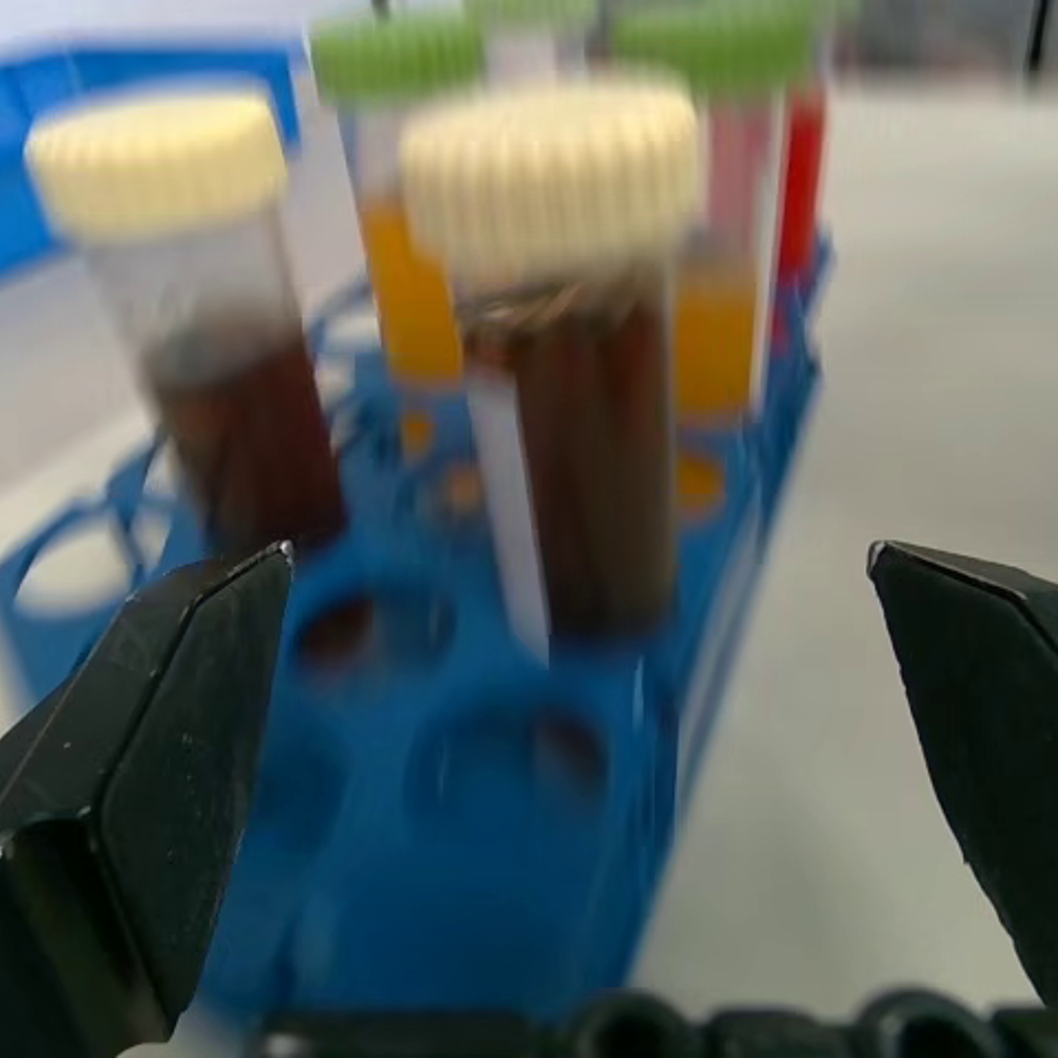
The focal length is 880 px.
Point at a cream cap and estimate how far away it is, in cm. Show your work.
Location: (177, 159)
Opposite edges: (36, 186), (278, 138)
Size in pixels = sqrt((278 - 36)^2 + (186 - 138)^2) = 247 px
Real size: about 3.4 cm
Depth = focal length * real size / size in pixels = 880 * 3.4 / 247 = 12.1 cm
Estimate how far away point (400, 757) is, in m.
0.125
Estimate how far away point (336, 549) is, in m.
0.160
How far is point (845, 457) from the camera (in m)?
0.243
